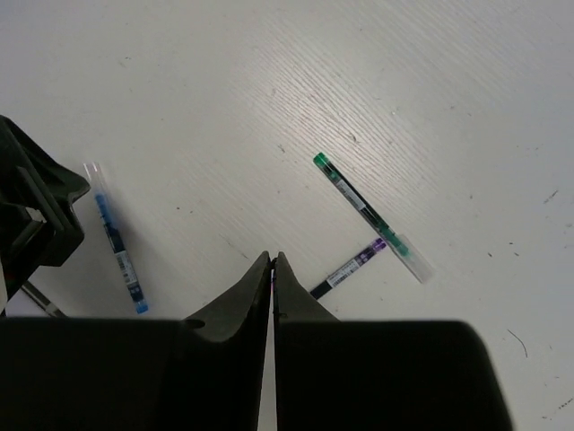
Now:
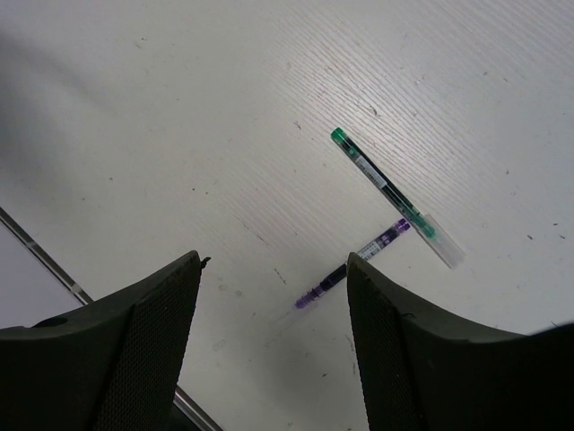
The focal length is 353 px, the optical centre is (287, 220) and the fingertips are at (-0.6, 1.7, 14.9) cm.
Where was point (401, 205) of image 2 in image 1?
[378, 225]
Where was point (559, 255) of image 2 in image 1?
[513, 271]
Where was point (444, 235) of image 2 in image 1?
[416, 253]
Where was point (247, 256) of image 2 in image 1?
[232, 273]
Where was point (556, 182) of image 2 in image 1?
[512, 206]
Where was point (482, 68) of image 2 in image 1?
[449, 103]
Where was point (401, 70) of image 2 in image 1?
[378, 101]
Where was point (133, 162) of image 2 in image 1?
[116, 180]
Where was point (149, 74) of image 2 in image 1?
[133, 93]
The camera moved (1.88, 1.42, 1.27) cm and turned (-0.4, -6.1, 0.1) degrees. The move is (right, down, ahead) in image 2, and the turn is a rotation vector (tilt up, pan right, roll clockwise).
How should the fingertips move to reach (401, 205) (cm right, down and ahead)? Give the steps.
In image 1: (378, 225)
Lens distortion: small
With the camera's turn undone = (378, 225) rotated by (0.4, 6.1, -0.1) degrees = (419, 222)
Disparity in x = 419 - 401 = 18 px
Pixels from centre = 419 - 287 = 132 px
Depth = (focal length × move right - pixels from centre × move ahead) / disparity = (353 × 1.88 - 132 × 1.27) / 18 = (663.64 - 167.64) / 18 = 496 / 18 = 27.6 cm
Right of the camera = (x - centre x) × depth / focal length = (401 - 287) × 27.6 / 353 = 8.9 cm
Down from the camera = (y - centre y) × depth / focal length = (205 - 220) × 27.6 / 353 = -1.2 cm
Offset = (right, down, depth) - fingertips = (8.9, -1.2, 27.6) - (-0.6, 1.7, 14.9) = (9.5, -2.9, 12.7) cm
Between the fingers? no
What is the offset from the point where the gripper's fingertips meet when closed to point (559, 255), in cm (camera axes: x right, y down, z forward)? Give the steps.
In image 1: (513, 271)
Lens distortion: small
With the camera's turn undone = (513, 271) rotated by (0.4, 6.1, -0.1) degrees = (570, 272)
Disparity in y = 272 - 255 = 17 px
Pixels from centre = 272 - 220 = 52 px
Depth = (focal length × move down - pixels from centre × move ahead) / disparity = (353 × 1.42 - 52 × 1.27) / 17 = (501.26 - 66.04) / 17 = 435.22 / 17 = 25.6 cm
Right of the camera ≈ 20.0 cm
Down from the camera ≈ 2.5 cm
Offset = (right, down, depth) - fingertips = (20.0, 2.5, 25.6) - (-0.6, 1.7, 14.9) = (20.6, 0.8, 10.7) cm
Between the fingers? no
